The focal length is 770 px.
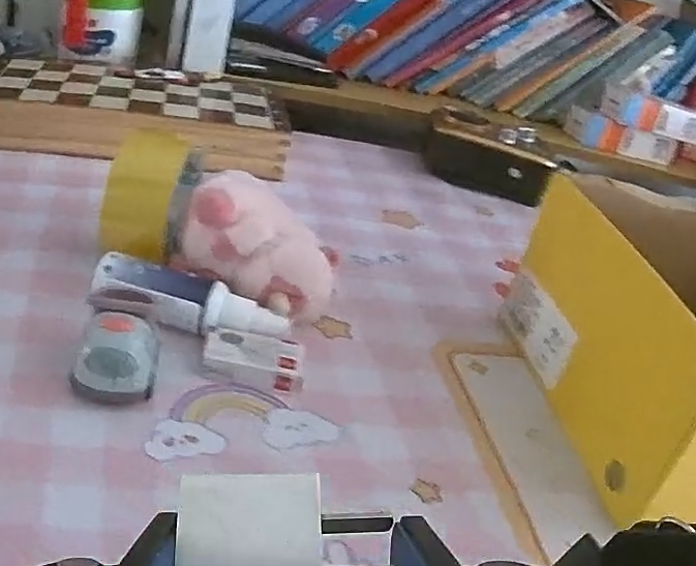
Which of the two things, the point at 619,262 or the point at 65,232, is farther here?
the point at 65,232

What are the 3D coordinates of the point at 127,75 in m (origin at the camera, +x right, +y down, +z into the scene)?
(-0.207, -0.202, 0.703)

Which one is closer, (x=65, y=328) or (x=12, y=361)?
(x=12, y=361)

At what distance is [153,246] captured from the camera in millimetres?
465

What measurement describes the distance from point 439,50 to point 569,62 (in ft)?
0.564

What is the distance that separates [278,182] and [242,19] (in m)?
0.258

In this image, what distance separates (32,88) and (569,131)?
63.4 centimetres

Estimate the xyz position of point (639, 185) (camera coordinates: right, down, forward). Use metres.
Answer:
(0.373, -0.128, 0.937)

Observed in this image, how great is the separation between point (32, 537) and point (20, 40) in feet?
2.258

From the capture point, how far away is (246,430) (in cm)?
39.0

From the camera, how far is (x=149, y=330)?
383mm

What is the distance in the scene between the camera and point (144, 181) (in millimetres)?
453

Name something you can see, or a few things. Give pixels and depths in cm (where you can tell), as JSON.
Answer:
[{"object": "white plug charger", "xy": [249, 553], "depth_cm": 13.1}, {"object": "white spray bottle", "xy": [172, 291]}, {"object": "wooden chess board", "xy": [127, 101], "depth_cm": 64.0}, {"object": "yellow tape roll", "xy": [138, 189], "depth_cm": 45.3}, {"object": "pink plush toy", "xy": [252, 247], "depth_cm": 45.2}, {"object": "gray toy car", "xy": [114, 366], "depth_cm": 36.7}]

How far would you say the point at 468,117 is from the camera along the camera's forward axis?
790mm

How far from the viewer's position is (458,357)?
0.500 metres

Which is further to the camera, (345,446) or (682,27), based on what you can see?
(682,27)

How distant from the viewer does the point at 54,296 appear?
448 mm

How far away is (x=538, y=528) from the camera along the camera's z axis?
1.241 ft
